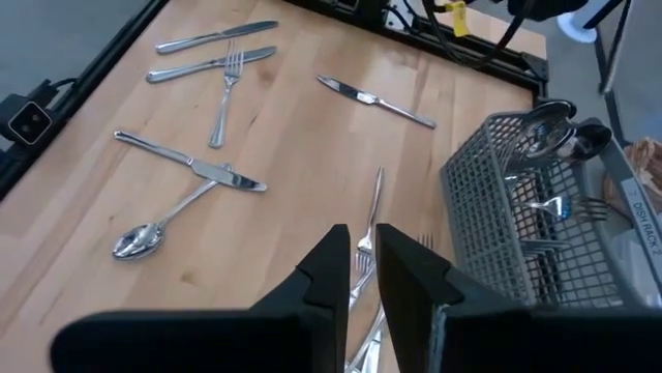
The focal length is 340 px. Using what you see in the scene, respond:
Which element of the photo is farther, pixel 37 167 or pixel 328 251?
pixel 37 167

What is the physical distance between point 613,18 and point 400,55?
2.951 metres

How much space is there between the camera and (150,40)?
0.549m

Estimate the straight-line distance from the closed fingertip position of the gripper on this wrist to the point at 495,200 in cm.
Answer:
32.5

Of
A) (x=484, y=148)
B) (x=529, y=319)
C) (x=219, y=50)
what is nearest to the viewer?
(x=529, y=319)

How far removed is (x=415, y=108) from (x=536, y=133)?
21.9cm

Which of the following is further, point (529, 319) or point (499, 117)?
point (499, 117)

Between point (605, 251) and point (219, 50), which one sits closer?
point (605, 251)

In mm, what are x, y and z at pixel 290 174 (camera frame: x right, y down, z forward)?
(-58, -15, 490)

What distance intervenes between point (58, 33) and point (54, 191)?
272 mm

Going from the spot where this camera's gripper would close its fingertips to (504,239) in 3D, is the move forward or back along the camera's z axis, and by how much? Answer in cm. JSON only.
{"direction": "forward", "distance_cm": 25.4}

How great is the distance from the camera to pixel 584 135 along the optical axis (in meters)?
0.366

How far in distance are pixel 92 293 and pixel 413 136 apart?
494mm

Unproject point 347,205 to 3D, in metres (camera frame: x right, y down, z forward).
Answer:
(0.024, 0.030, 0.485)

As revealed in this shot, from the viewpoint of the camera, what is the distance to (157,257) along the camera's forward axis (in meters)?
0.405

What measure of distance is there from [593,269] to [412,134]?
0.309 meters

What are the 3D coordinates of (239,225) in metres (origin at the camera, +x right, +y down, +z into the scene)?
(-0.119, 0.054, 0.442)

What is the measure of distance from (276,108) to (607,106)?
2.368 m

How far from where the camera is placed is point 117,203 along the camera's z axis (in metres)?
0.424

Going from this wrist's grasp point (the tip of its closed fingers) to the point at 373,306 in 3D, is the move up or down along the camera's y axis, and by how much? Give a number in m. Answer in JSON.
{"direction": "down", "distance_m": 0.137}

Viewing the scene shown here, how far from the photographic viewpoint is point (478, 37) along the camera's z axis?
700 millimetres

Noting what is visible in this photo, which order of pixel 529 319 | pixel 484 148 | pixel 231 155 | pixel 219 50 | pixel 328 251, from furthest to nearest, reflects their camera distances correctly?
pixel 219 50 → pixel 231 155 → pixel 484 148 → pixel 328 251 → pixel 529 319

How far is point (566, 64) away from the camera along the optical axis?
2.163 meters

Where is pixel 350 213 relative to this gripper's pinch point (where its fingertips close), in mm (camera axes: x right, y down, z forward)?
(18, 23, 371)

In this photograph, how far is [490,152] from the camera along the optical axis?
0.404 meters

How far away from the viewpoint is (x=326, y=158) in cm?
51.4

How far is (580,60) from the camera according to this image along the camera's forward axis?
2.209 metres
